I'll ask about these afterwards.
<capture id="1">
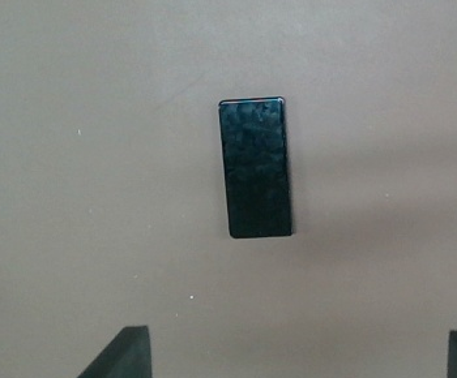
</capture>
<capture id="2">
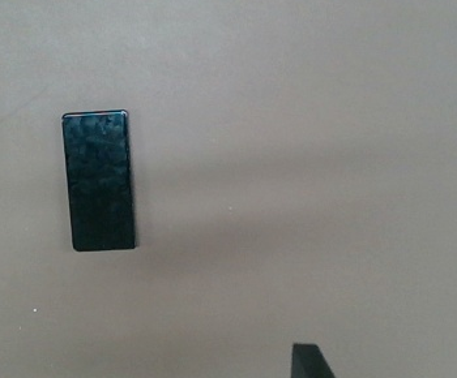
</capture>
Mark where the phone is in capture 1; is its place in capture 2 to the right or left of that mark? Left.
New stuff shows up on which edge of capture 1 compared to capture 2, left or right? Left.
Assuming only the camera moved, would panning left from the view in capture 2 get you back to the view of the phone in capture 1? Yes.
